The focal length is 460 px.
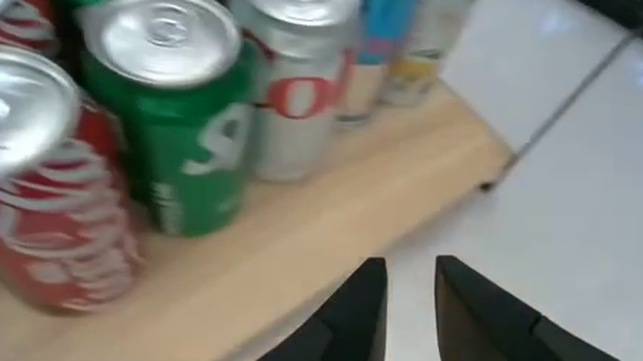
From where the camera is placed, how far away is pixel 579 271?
351 millimetres

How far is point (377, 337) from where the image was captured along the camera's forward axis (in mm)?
73

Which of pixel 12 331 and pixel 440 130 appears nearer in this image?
pixel 12 331

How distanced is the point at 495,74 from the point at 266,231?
1.017 ft

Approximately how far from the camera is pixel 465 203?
36.7 centimetres

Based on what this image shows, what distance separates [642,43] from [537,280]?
391 mm

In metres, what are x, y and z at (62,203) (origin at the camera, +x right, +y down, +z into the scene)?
(-0.085, 0.008, 0.157)

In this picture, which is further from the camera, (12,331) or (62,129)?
(12,331)

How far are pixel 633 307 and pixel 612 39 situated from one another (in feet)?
1.14

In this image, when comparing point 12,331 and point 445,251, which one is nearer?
point 12,331

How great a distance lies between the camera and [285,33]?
0.19m

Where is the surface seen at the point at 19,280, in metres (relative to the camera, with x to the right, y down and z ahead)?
(-0.118, 0.039, 0.186)

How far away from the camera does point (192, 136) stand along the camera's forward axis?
18.8 cm

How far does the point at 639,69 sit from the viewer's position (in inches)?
20.22

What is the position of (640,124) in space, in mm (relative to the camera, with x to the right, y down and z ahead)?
(333, -58, 462)

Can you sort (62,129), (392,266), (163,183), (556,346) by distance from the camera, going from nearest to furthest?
(556,346), (62,129), (163,183), (392,266)

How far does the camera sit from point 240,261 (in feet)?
0.86

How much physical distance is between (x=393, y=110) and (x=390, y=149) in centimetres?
3.5

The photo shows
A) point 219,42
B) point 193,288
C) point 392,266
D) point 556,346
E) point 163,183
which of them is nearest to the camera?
point 556,346

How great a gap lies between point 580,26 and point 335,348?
0.60 meters

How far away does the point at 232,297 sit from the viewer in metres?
0.25

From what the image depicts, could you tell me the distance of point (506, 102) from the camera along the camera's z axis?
44.2 centimetres

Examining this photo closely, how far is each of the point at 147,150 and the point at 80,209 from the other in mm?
38
